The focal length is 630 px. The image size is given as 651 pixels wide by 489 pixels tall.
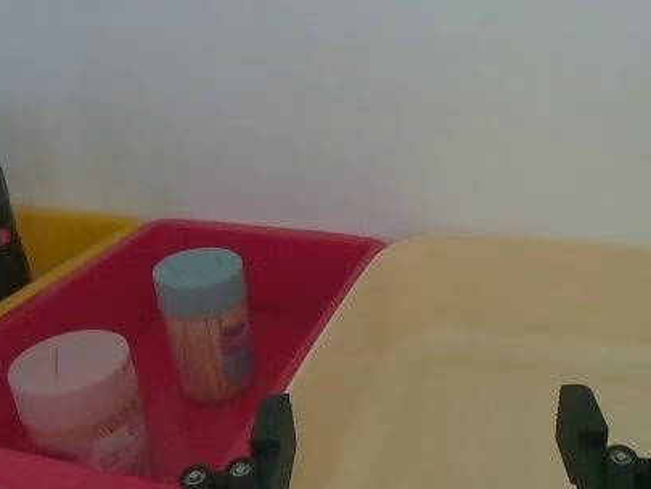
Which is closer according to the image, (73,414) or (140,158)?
(73,414)

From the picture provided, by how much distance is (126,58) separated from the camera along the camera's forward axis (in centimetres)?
45.6

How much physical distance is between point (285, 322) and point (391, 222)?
10.0 cm

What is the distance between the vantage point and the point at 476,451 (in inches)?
12.54

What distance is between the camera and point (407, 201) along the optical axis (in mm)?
416

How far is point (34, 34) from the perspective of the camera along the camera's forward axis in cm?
47.5

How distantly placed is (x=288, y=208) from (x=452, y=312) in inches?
5.36

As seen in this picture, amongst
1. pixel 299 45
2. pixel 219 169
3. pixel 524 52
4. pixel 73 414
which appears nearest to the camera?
pixel 73 414

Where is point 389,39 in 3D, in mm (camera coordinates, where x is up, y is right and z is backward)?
(122, 39, -380)

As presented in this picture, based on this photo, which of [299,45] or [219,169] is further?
[219,169]

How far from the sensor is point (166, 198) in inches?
19.20

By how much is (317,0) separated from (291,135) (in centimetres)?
8.7

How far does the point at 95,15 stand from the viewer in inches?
17.78

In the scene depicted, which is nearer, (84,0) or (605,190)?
(605,190)

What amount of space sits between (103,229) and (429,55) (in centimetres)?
27.6

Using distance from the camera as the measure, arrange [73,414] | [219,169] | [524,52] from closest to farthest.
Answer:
[73,414]
[524,52]
[219,169]

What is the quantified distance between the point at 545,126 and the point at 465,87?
0.053 meters

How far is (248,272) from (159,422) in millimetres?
120

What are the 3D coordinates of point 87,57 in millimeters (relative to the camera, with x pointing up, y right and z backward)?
(131, -165, -467)

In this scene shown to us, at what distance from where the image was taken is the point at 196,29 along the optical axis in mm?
427

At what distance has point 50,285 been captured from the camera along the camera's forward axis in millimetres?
387

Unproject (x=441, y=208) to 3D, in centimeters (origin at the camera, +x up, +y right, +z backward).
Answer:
(2.3, 7.6, -40.9)

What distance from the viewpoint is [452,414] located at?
0.345m
